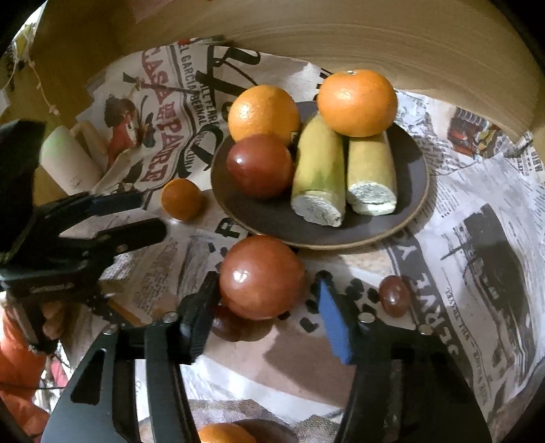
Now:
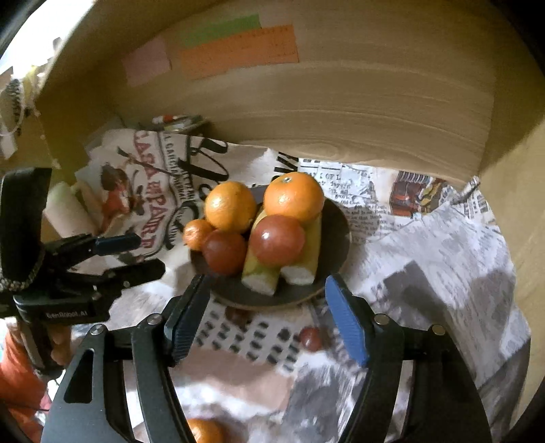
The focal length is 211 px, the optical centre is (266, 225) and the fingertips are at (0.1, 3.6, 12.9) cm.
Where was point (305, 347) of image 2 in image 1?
[386, 308]
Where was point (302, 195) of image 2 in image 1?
[373, 91]
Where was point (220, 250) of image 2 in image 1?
[255, 166]
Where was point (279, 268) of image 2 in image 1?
[345, 187]
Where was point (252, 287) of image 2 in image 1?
[308, 213]
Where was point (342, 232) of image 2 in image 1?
[408, 158]
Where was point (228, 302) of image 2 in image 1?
[272, 239]
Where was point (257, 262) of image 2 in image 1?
[316, 177]
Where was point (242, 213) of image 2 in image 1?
[280, 125]
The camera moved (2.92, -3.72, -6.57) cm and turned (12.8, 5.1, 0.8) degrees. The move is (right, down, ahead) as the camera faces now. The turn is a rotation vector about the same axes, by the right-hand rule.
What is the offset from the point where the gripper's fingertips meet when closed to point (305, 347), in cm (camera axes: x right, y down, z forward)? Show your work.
Match in image 1: (386, 308)
Lens distortion: too large to triangulate
Depth by eye: about 16.1 cm
Right of the camera: about 3.4 cm
Down from the camera: about 10.7 cm
From the fingertips = (right, down, depth) - fingertips = (3.4, 10.7, 16.1) - (0.1, 3.6, 12.9) = (3.3, 7.1, 3.2) cm
Would closing now pinch that exact spot? no
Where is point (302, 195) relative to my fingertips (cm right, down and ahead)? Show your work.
Match in image 1: (373, 91)
Lens distortion: too large to triangulate
Depth by eye: about 19.2 cm
Right of the camera = (x - centre x) * depth / focal length = (302 - 266) * 19.2 / 211 = 3.3 cm
Down from the camera = (y - centre y) * depth / focal length = (195 - 225) * 19.2 / 211 = -2.7 cm
From the fingertips = (right, down, depth) - fingertips = (3.3, -2.7, 19.2) - (0.1, 3.6, 12.9) = (3.2, -6.3, 6.3) cm
Would closing now pinch that exact spot? no
